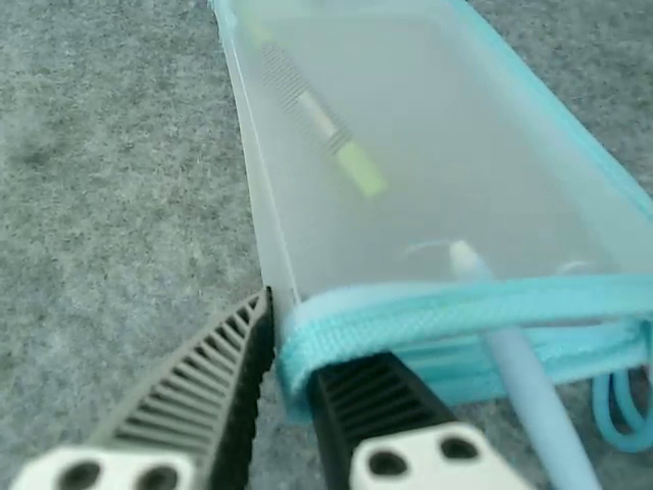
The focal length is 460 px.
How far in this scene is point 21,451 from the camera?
6.02 inches

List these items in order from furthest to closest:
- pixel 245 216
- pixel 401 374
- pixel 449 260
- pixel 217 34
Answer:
pixel 217 34
pixel 245 216
pixel 449 260
pixel 401 374

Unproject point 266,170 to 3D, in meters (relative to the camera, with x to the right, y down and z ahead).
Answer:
(-0.020, -0.028, 0.161)

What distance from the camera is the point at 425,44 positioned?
194 millimetres

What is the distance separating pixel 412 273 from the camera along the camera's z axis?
15.1 centimetres

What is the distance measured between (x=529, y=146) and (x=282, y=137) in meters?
0.094

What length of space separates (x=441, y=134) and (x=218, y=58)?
0.352 feet

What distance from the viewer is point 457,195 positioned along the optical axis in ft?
0.537

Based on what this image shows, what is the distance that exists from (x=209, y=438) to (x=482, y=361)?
0.075 m

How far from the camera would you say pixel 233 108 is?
0.656 ft

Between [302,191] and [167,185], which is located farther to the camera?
[167,185]

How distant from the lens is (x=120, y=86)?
0.203 metres

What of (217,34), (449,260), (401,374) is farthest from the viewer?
(217,34)

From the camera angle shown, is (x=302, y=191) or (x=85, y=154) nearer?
(x=302, y=191)

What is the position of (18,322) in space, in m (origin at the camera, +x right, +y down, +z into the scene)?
(-0.111, 0.026, 0.167)

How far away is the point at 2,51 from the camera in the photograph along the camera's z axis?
0.683ft

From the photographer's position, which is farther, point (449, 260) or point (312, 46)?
point (312, 46)

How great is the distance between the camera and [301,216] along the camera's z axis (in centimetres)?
15.3

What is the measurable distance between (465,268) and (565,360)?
0.044 m

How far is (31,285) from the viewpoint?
172mm

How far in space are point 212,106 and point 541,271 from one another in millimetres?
147

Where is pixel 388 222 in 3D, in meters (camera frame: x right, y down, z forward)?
(0.021, -0.009, 0.155)

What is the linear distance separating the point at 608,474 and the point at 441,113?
0.141m
